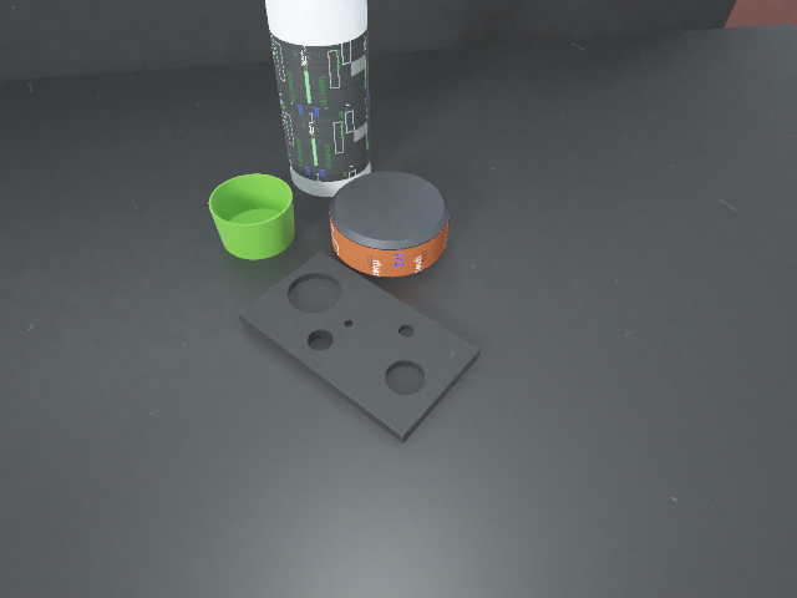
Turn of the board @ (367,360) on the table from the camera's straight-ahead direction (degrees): 52°
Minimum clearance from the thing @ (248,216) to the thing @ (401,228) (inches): 1 inch
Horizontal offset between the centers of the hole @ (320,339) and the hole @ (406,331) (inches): 2 inches
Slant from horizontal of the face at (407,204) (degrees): 0°
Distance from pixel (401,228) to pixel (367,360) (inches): 4 inches
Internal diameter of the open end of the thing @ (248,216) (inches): 2 inches
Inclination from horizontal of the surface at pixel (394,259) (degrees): 90°
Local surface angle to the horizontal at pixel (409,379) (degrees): 0°
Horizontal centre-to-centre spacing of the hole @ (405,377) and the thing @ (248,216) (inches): 7 inches
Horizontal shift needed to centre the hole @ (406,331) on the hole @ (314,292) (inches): 3 inches
